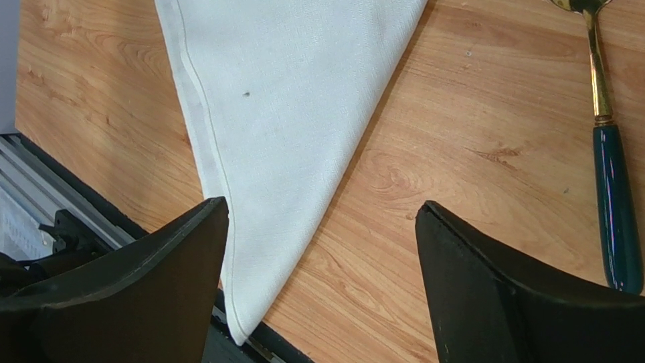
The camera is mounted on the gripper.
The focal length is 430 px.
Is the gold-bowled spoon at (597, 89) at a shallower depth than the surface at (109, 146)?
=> yes
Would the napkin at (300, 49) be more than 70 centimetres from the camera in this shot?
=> no
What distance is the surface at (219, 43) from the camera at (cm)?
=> 34.4 centimetres
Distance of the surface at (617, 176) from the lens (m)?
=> 0.204 metres
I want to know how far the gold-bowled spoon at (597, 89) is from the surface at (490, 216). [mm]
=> 87 millimetres
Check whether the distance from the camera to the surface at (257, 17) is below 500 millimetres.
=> yes
